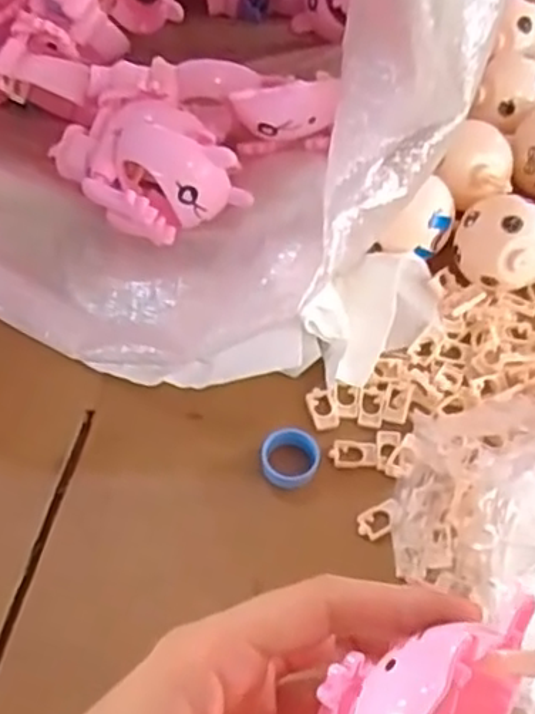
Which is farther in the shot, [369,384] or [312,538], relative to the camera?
[369,384]

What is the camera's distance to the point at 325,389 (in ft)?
1.342

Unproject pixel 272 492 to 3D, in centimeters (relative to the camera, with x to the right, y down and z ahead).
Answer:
(0.2, 6.3, 38.0)

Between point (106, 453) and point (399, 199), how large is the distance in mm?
177

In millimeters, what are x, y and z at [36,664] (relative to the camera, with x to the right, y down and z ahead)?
(-98, 131, 339)

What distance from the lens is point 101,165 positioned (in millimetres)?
411

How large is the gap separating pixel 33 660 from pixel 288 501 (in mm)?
131

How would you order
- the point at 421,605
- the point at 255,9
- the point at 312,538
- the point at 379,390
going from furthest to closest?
the point at 255,9 > the point at 379,390 > the point at 312,538 > the point at 421,605

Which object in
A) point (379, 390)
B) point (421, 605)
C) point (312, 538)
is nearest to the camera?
point (421, 605)

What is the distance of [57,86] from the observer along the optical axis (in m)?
0.476

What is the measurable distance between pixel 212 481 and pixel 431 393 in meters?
0.117

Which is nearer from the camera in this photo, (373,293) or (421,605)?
(421,605)

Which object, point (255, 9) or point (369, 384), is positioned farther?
point (255, 9)

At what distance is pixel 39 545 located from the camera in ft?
1.193

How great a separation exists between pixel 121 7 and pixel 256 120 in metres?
0.168

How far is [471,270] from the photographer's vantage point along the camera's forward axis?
43.4 centimetres

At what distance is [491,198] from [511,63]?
10.3 cm

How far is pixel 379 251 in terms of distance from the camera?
43.7cm

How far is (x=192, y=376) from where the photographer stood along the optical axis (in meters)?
0.399

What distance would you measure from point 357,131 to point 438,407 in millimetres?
136

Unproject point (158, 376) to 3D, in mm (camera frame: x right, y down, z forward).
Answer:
(-53, 10, 400)

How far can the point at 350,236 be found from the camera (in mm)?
353

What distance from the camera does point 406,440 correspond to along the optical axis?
392mm
